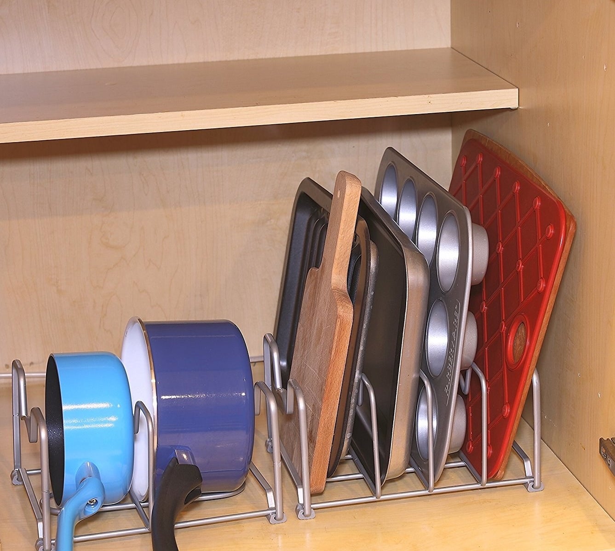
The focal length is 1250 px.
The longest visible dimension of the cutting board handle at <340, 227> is 9.7 centimeters.
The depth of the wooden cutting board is 106.8 centimeters.
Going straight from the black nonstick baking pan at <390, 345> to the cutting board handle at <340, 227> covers 11.5 centimeters.
